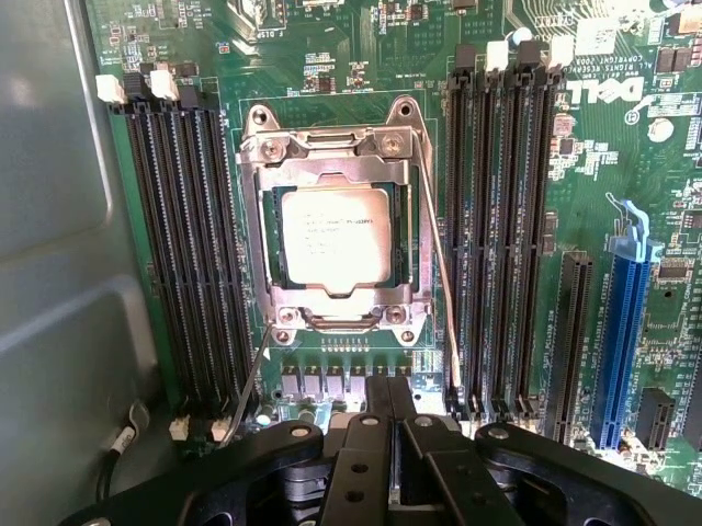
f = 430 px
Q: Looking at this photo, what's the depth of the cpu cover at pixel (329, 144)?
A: 16.2 centimetres.
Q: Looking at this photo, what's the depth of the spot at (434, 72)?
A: 15.6 centimetres.
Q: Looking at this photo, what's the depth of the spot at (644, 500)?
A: 7.5 centimetres.
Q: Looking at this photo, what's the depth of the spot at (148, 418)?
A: 19.9 centimetres.
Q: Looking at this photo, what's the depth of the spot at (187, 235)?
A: 18.3 centimetres.
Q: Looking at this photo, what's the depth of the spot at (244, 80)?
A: 16.3 centimetres.
